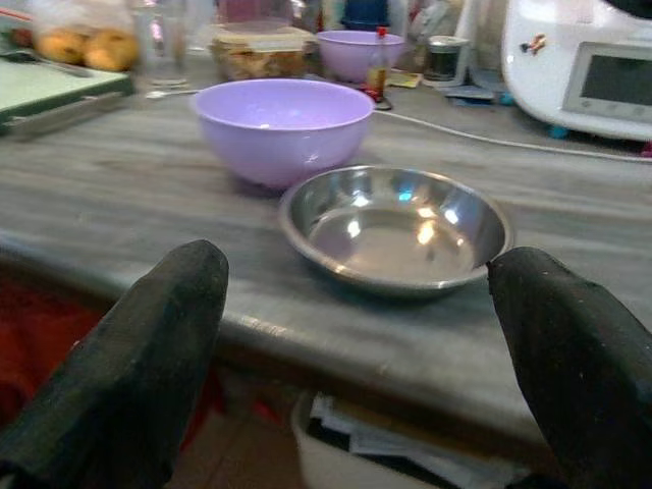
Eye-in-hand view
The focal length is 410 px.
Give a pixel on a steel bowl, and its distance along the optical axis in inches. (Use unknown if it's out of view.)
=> (396, 227), 10.5 inches
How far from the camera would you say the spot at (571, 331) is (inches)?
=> 2.7 inches
